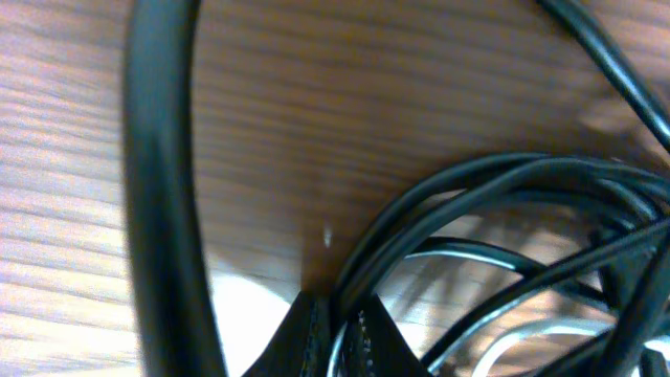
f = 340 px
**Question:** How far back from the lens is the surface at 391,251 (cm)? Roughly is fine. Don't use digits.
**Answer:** eight centimetres

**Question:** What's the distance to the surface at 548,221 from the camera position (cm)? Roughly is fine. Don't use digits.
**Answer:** eight centimetres

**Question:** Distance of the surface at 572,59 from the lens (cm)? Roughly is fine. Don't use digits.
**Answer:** seven centimetres

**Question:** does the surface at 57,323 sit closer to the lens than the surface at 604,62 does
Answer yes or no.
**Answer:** no

